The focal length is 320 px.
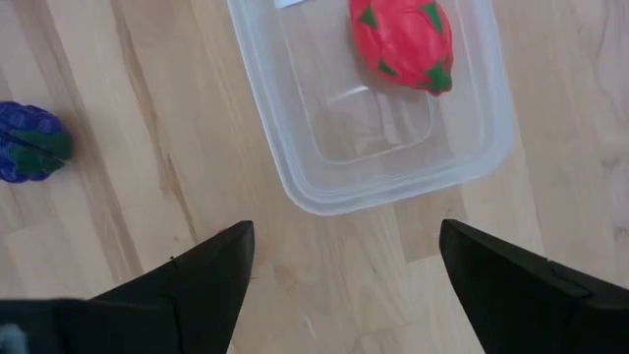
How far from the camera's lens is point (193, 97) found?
0.704 ft

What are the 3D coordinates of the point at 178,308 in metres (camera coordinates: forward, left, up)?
(0.060, 0.026, -0.024)

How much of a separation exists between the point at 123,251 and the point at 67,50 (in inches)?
5.65

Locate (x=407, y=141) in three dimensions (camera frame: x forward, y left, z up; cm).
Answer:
(21.2, -6.1, 2.5)

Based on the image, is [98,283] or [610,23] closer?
[610,23]

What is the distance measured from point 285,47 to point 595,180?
225 mm

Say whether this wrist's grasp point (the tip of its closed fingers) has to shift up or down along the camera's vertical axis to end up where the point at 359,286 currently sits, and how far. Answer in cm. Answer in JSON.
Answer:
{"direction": "down", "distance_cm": 5.9}

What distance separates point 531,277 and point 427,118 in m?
0.16

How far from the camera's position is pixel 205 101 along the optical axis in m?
0.21

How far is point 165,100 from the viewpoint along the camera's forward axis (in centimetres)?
21.5

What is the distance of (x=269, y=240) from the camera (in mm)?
225

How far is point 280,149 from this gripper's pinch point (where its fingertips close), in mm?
113

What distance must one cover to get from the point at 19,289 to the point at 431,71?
0.32 meters

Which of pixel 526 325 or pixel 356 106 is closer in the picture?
pixel 526 325

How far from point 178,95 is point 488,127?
0.21 meters

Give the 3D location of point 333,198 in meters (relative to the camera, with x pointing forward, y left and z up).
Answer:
(0.219, -0.012, -0.013)

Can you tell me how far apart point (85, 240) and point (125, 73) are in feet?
0.41

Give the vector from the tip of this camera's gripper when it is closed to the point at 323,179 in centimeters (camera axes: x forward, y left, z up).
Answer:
(10.9, 0.5, 1.8)

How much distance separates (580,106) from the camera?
0.20 metres

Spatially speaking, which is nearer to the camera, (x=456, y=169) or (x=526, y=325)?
(x=526, y=325)

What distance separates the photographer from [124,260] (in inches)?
9.09

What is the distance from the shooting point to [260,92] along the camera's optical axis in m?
0.21

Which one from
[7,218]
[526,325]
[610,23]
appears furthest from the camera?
[7,218]

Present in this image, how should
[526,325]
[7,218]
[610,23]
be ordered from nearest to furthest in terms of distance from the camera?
1. [526,325]
2. [610,23]
3. [7,218]

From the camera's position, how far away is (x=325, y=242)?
0.736 feet

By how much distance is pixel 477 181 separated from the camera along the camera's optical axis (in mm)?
215

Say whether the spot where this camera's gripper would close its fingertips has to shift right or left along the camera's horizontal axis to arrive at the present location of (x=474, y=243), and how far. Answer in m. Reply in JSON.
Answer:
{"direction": "right", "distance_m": 0.032}
